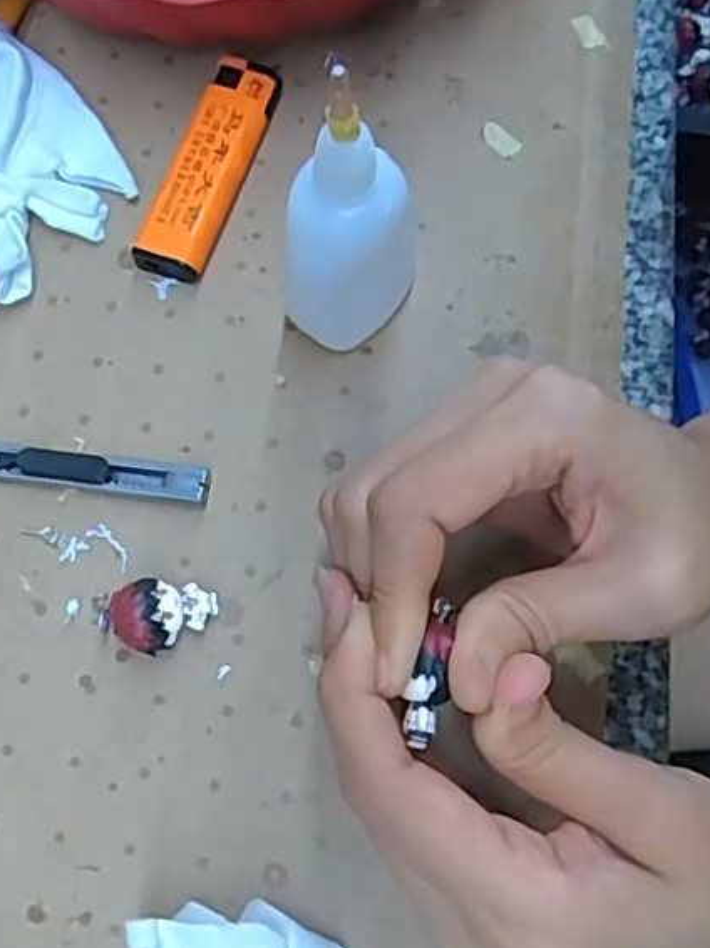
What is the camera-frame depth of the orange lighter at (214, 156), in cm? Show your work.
Edges: (259, 64), (159, 277)
Physical size across the view ≈ 7.8 cm
Size in the image = √((259 - 159)² + (277 - 64)²) = 235 px
Focal length ≈ 950 px
Distance from the camera = focal length × physical size / size in the image = 950 × 7.8 / 235 = 31.5 cm
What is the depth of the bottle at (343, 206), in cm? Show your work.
Edges: (339, 61), (339, 353)
Physical size across the view ≈ 8.0 cm
Size in the image = 353 - 61 = 292 px
Distance from the camera = focal length × physical size / size in the image = 950 × 8.0 / 292 = 26.0 cm
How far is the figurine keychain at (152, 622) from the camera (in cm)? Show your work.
Edges: (100, 616), (216, 616)
Physical size across the view ≈ 3.3 cm
Size in the image = 216 - 100 = 116 px
Distance from the camera = focal length × physical size / size in the image = 950 × 3.3 / 116 = 27.0 cm
